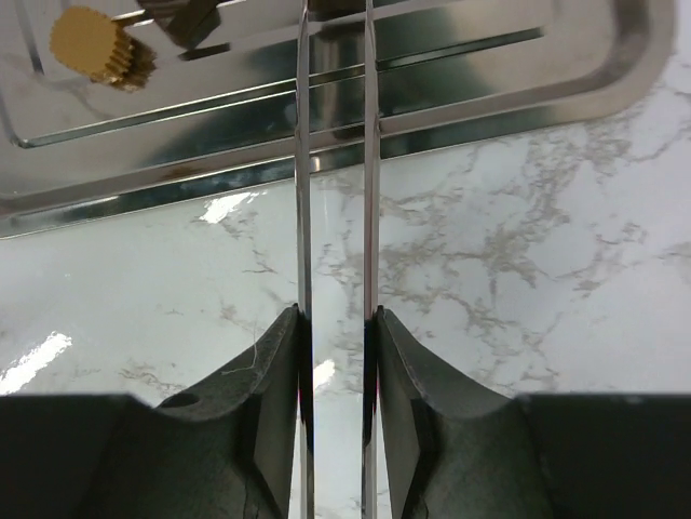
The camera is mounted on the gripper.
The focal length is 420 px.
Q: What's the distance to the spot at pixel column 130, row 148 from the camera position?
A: 202 mm
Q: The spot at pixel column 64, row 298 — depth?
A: 215 mm
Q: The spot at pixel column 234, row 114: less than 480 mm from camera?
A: yes
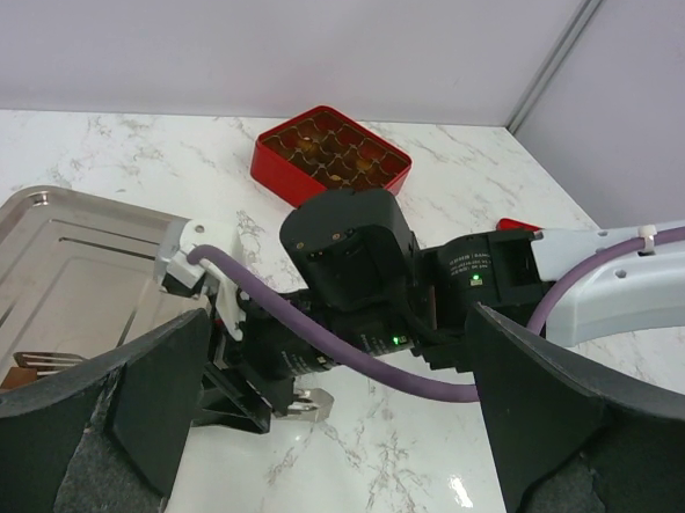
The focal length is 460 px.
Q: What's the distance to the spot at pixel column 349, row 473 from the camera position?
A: 420 mm
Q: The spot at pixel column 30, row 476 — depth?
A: 64 mm
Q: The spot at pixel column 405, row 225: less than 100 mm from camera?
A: no
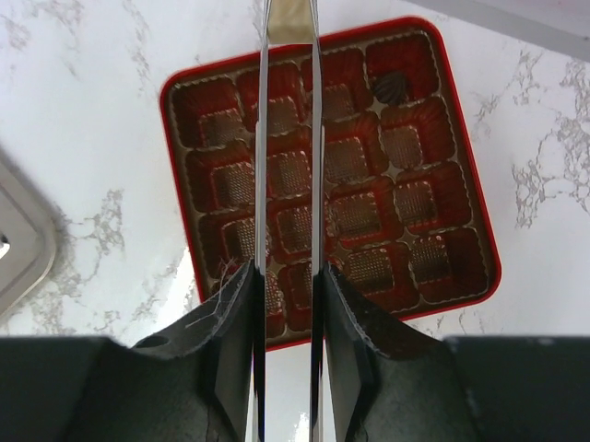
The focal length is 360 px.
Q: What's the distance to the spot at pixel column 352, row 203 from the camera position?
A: 269 mm
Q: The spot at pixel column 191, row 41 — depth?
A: 287 mm
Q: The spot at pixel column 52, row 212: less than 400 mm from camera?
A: yes
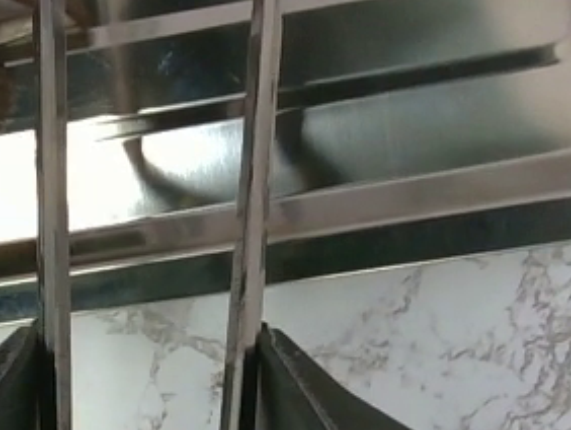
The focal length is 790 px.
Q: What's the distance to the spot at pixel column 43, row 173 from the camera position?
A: 190 mm
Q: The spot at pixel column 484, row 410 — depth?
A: 198 mm
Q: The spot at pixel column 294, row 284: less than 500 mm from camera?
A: yes
